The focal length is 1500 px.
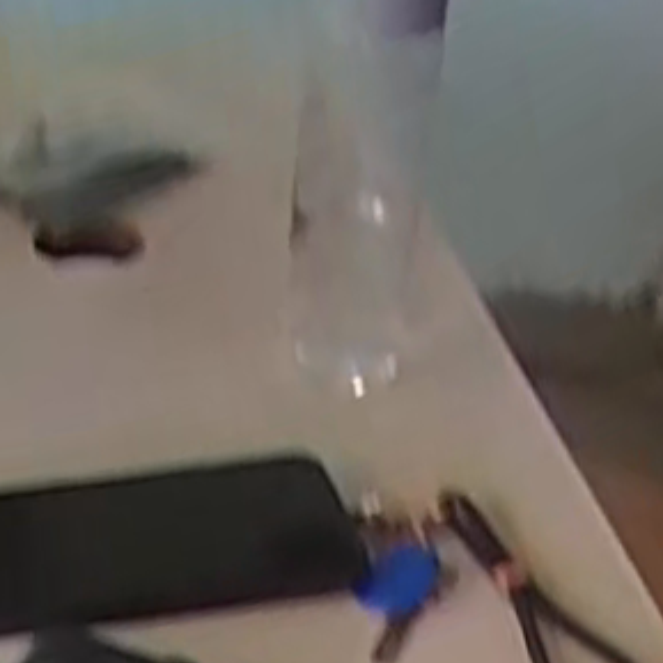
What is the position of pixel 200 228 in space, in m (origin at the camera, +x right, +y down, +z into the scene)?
(-0.076, -0.060, 0.879)

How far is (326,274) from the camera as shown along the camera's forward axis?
2.319 ft

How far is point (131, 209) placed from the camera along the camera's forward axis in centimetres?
86.7

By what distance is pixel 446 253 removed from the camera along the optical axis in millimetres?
687

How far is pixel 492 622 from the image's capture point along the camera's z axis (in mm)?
555

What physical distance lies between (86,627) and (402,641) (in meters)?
0.12

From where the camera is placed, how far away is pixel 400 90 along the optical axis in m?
0.63

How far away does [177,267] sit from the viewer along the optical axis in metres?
0.87

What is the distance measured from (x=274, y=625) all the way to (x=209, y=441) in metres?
0.30

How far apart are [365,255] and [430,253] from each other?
0.108 feet

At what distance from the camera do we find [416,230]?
68.0 centimetres

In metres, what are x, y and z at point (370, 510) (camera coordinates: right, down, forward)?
(0.015, 0.070, 0.590)

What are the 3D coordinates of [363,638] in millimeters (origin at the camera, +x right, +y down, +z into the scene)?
(12, 112, 543)

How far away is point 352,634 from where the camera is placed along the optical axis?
54.3 centimetres

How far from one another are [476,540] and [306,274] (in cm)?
17.9

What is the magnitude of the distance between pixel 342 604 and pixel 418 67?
22.1cm

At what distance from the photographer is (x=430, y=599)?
1.861 ft
